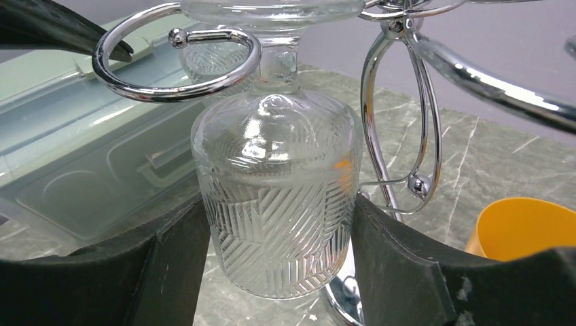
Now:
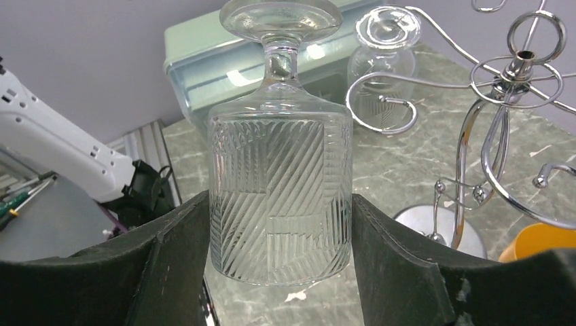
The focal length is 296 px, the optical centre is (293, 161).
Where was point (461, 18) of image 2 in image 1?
[330, 29]
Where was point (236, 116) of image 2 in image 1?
moved
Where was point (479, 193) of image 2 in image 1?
[417, 184]
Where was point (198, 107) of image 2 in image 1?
[3, 184]
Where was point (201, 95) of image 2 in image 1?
[8, 165]
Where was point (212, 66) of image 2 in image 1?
[23, 122]
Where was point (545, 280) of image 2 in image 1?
on the gripper
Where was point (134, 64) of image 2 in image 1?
out of view
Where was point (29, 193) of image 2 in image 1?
out of view
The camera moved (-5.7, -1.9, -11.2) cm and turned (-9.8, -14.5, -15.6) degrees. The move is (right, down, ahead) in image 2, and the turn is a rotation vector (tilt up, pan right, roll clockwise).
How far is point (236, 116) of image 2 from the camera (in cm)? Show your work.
Same point in image 1: it moved, so can't triangulate
Depth ≈ 11.1 cm
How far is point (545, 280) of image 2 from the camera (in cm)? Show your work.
Same point in image 1: it moves with the camera, so can't triangulate
Depth ≈ 3.6 cm
